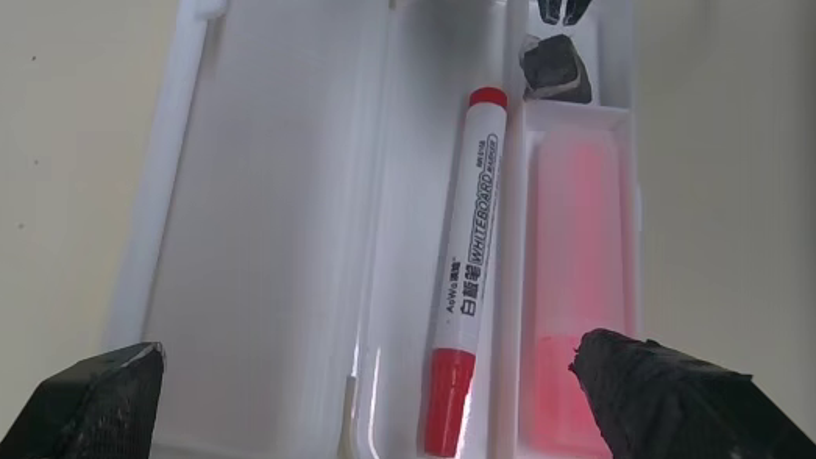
I'm about to grab the small dark cap. How wide is it in cm?
Answer: 2.0 cm.
Depth reading at the pink highlighter in cm?
Answer: 19.7 cm.
How far back from the lens is the small dark cap in cm?
Answer: 21.9 cm.
